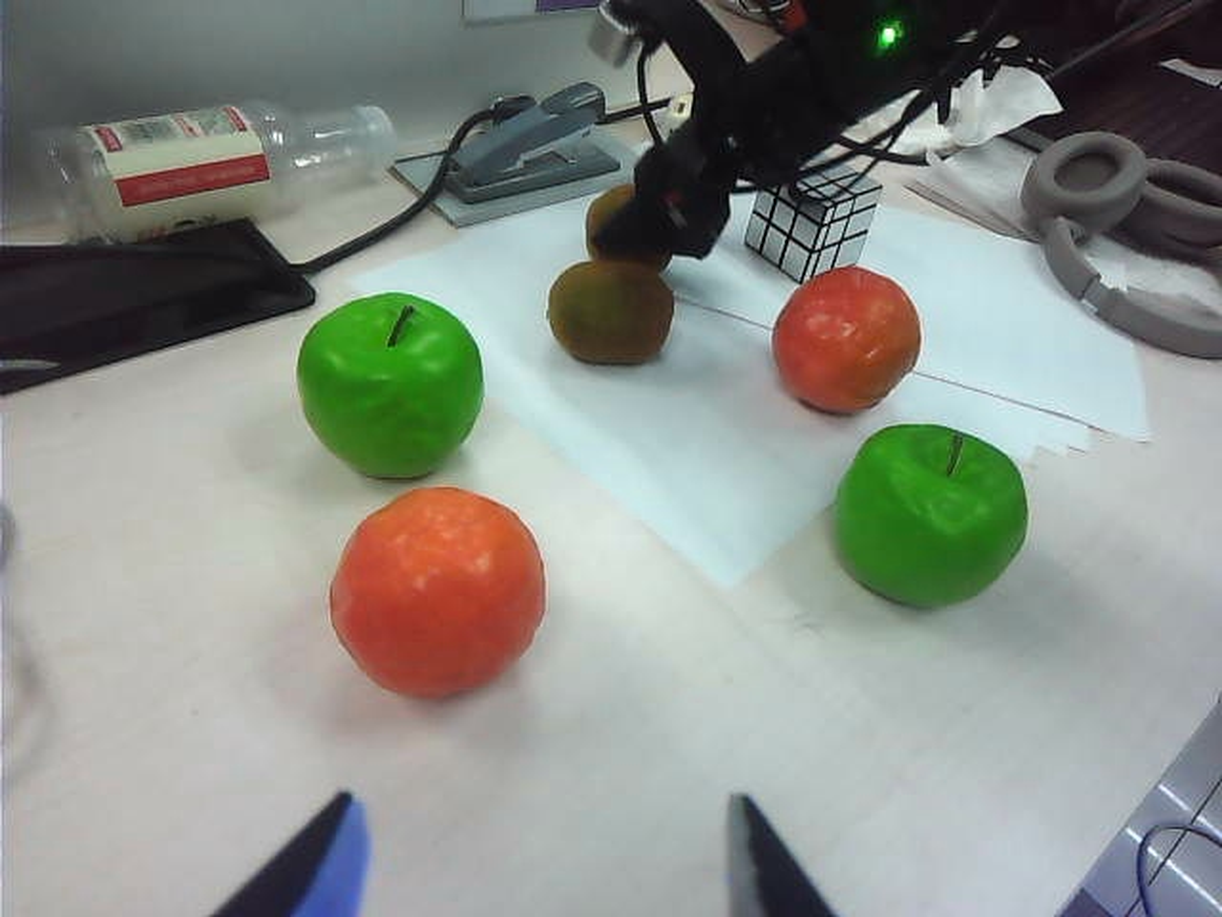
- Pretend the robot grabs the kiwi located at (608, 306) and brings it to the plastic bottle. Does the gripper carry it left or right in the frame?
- left
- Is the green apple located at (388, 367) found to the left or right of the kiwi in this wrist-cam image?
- left
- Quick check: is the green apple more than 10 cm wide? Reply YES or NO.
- NO
